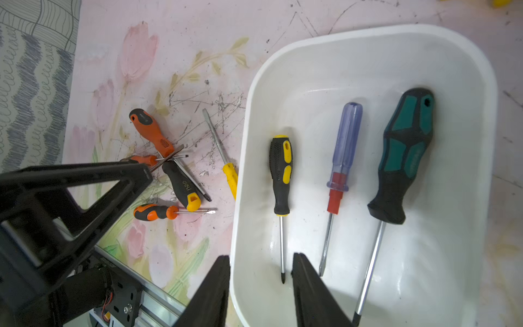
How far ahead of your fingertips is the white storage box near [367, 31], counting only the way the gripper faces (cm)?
9.9 cm from the fingertips.
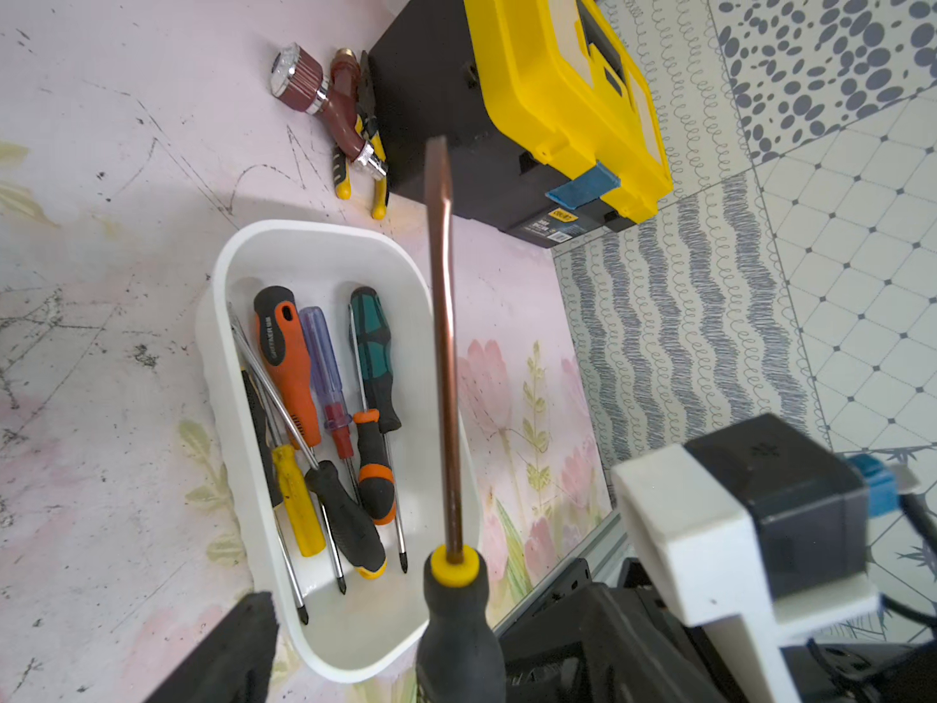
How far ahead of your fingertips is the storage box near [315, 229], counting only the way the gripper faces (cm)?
21.4 cm from the fingertips.
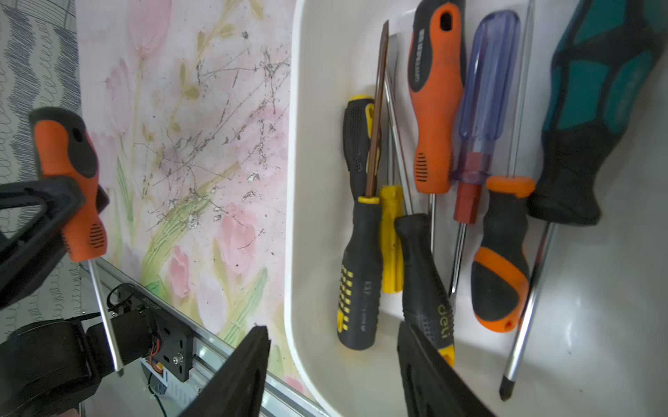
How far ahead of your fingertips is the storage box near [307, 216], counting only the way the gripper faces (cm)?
6.3 cm from the fingertips.
